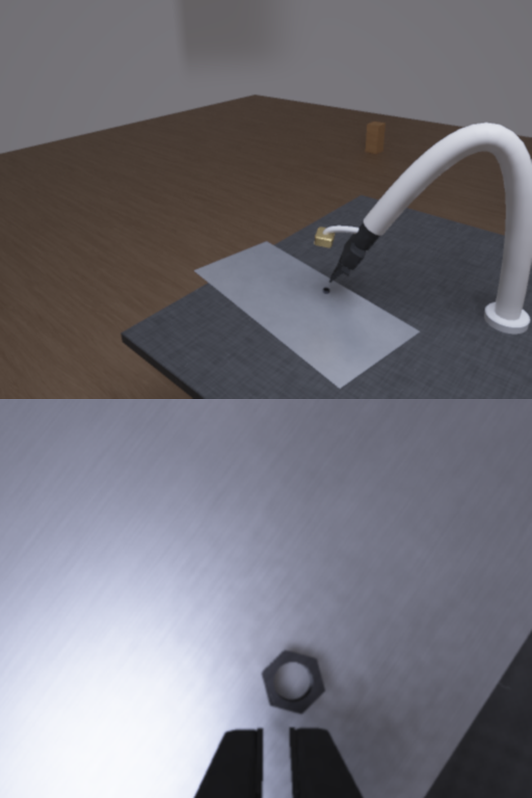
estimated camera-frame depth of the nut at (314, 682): 13.6 cm
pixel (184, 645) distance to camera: 14.5 cm
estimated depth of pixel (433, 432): 15.4 cm
